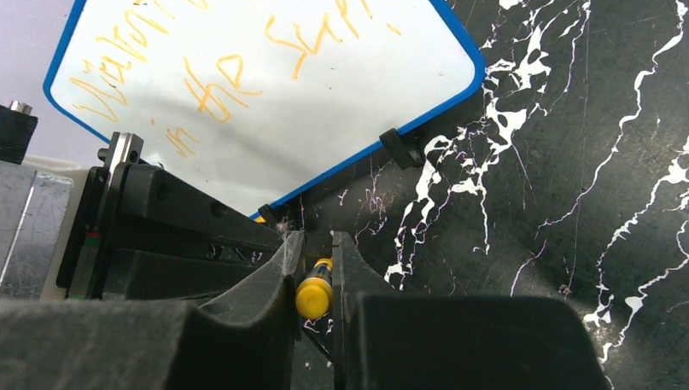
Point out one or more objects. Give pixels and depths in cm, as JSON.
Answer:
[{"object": "whiteboard", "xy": [335, 116], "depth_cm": 26.9}]

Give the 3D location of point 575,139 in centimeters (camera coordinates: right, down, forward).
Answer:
(13.5, -3.3, 21.7)

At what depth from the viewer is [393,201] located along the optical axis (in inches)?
11.72

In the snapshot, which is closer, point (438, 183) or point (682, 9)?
point (682, 9)

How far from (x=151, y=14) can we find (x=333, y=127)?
0.460 feet

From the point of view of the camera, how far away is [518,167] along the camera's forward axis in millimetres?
237

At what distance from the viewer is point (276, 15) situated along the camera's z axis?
221 mm

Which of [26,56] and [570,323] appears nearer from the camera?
[570,323]

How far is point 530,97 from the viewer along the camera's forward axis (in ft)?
0.770

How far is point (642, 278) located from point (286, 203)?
28.7 centimetres

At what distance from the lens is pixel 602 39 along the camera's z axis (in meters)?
0.211

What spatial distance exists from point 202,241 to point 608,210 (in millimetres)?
217

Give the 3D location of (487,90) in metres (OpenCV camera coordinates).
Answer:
(0.098, -0.071, 0.253)

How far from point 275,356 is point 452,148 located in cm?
23.8

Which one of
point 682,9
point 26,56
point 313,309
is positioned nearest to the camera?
point 313,309

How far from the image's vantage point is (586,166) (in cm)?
21.3

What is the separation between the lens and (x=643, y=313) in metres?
0.192

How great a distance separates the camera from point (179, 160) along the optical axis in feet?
1.119
